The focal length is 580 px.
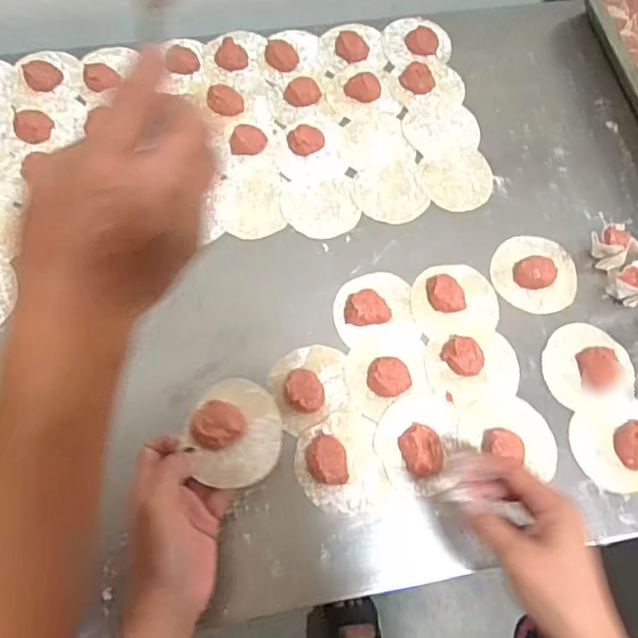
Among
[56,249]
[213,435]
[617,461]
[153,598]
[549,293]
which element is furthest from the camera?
[549,293]

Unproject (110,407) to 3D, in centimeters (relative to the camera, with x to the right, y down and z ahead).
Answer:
(-11.2, 4.8, 31.8)

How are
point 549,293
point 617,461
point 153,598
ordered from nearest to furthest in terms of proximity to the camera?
point 153,598
point 617,461
point 549,293

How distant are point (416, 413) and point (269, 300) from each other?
0.17 metres

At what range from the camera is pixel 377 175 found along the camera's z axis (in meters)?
0.59

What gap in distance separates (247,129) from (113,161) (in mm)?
350

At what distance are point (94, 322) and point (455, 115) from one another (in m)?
0.48

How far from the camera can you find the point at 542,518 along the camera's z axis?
1.179 ft

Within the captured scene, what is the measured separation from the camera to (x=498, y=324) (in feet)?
1.77

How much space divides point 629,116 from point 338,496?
1.700 feet

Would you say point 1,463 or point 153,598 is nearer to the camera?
point 1,463

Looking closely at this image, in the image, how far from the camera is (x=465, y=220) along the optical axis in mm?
580

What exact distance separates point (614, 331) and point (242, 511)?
1.227 feet

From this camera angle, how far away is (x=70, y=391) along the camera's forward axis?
290mm

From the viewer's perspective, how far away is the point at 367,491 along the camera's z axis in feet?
1.58

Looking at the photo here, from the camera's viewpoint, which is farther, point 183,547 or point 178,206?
point 183,547

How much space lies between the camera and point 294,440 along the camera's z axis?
1.618 feet

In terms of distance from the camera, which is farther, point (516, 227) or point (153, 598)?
point (516, 227)

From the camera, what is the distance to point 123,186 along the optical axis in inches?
10.53

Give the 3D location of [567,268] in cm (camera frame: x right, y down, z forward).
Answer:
(24.3, -5.0, 55.6)

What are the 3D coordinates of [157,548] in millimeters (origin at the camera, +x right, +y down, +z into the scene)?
(-99, 140, 364)

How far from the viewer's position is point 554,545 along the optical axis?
343mm

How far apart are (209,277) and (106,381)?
0.25m
